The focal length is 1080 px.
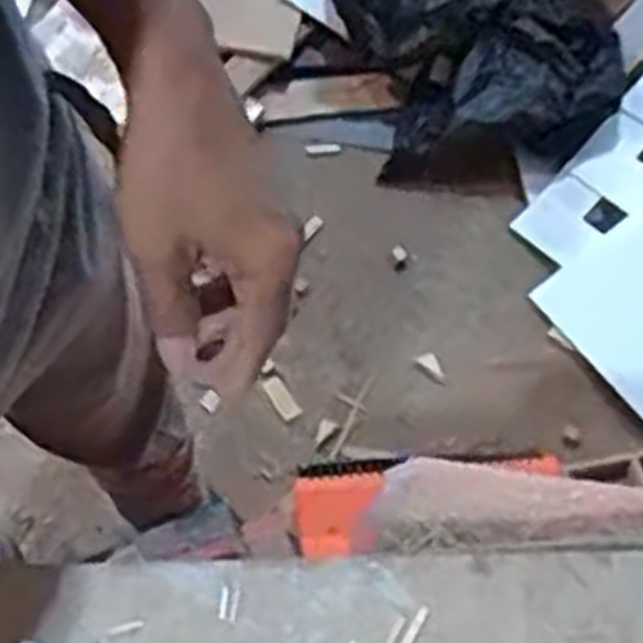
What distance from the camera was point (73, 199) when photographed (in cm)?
58.7

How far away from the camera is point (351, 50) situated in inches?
66.75

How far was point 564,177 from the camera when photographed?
1652 millimetres

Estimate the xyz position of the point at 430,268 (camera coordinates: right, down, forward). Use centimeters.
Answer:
(15.6, -7.4, 161.4)

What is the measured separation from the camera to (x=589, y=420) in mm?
1494

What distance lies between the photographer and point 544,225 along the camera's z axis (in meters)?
1.627

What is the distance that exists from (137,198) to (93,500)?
1.030 meters

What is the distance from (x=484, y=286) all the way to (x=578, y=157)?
23.1 cm

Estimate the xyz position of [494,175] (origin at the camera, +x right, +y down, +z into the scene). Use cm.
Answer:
(25.1, -21.0, 166.3)

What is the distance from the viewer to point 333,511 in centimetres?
138.0

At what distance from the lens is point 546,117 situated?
5.409ft

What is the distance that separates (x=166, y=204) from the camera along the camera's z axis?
17.32 inches

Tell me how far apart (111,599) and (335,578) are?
0.448 ft

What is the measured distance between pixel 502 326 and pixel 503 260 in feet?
0.335

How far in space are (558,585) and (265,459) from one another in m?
0.830

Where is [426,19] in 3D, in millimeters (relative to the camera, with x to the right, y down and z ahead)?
(153, -451, 1717)

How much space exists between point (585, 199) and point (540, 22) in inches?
10.65

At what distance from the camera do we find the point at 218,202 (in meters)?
0.435
